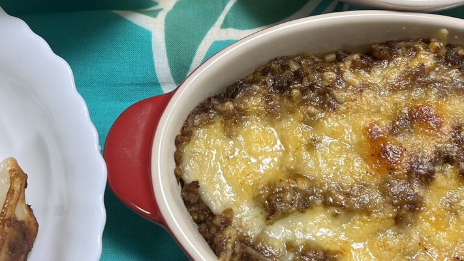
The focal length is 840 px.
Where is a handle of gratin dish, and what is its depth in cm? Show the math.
Location: (134, 156)
Endpoints: (132, 209), (138, 102)
Apparent size = √((138 - 132)² + (209 - 102)²) = 107 px
Real size ≈ 4.1 cm
Distance from the camera = focal length × real size / apparent size = 840 × 4.1 / 107 = 32.2 cm
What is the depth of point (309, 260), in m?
0.300
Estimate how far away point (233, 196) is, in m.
0.308
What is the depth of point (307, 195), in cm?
30.3
